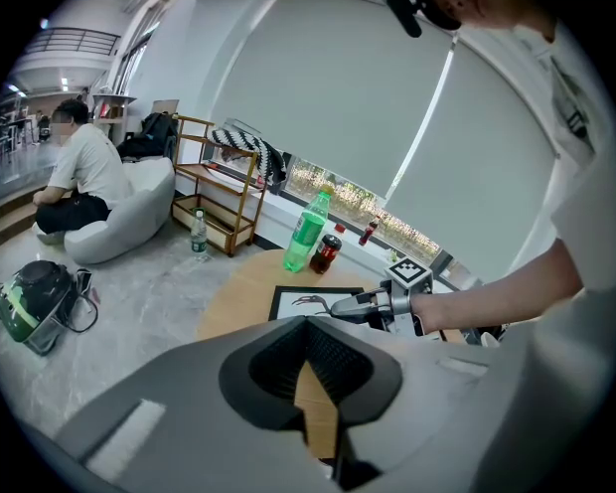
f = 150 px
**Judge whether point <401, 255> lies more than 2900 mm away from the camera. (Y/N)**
N

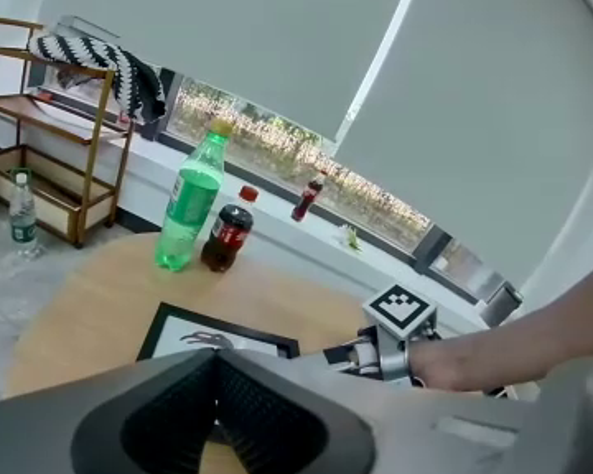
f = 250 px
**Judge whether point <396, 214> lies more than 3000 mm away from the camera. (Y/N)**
N

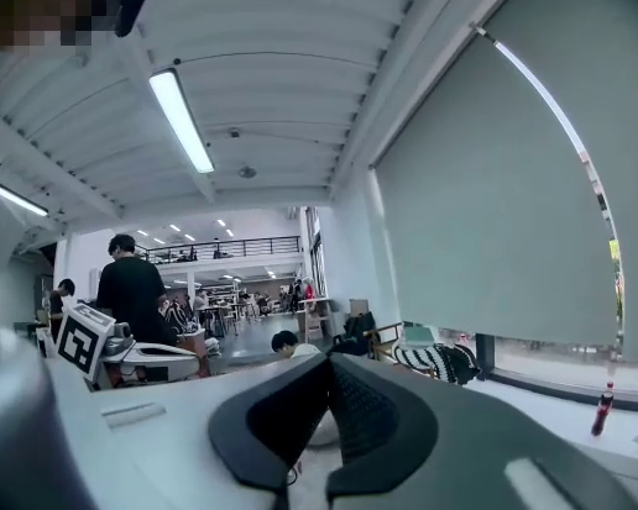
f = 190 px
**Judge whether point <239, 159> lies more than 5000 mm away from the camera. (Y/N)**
N

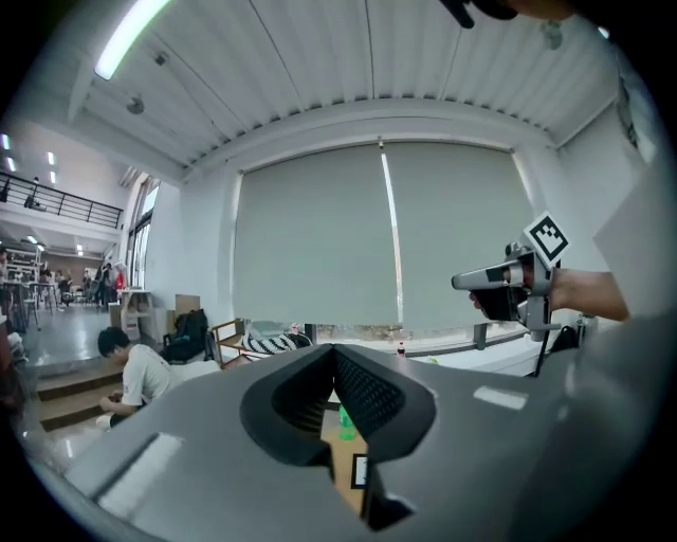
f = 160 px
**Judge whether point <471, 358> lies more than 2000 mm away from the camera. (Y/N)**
N

